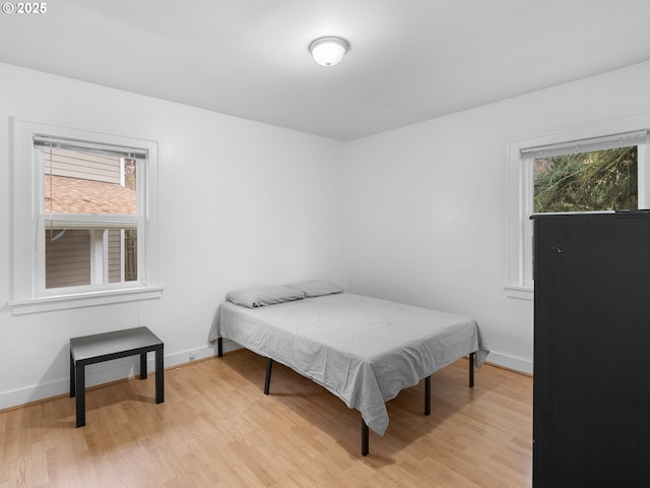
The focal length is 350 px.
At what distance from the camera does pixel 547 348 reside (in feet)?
2.99

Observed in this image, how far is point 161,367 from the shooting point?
2566 millimetres

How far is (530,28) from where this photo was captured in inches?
79.9

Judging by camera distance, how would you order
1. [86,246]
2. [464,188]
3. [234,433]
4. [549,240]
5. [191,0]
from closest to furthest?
[549,240], [191,0], [234,433], [86,246], [464,188]

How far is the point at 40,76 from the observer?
101 inches

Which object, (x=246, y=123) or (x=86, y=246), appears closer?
(x=86, y=246)

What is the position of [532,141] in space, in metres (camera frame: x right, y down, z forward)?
(1.77, -0.87, 2.98)

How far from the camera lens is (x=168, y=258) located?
3.20 meters

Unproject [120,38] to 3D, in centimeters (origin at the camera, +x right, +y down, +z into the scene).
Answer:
(-124, -125, 212)

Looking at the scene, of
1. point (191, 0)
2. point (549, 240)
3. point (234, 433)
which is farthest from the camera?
point (234, 433)

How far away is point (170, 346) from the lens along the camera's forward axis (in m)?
3.24

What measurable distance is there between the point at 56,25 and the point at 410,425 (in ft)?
10.6

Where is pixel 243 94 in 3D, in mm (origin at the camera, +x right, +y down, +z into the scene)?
(-710, -1300, 3035)

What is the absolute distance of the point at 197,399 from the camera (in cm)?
269

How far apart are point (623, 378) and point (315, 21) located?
6.79ft

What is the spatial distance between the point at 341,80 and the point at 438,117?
54.0 inches

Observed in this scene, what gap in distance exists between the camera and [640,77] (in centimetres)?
248

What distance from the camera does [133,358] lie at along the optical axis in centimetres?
305

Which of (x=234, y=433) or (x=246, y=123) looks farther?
(x=246, y=123)

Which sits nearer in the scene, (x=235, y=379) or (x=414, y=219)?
(x=235, y=379)

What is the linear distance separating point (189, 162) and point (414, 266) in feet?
8.50

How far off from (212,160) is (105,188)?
98 cm

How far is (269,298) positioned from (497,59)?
264 centimetres
